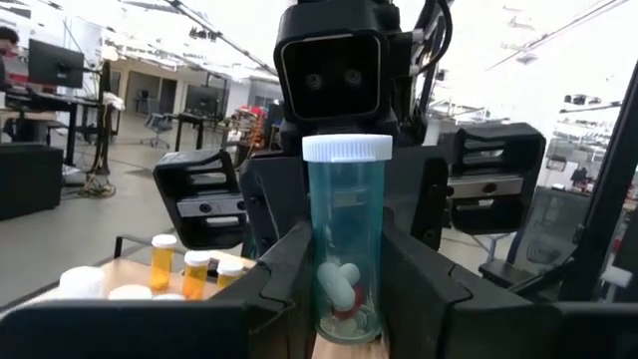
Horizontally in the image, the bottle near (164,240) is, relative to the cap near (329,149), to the left.
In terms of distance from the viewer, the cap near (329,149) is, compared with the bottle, closer.
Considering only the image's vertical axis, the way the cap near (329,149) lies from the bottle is up.
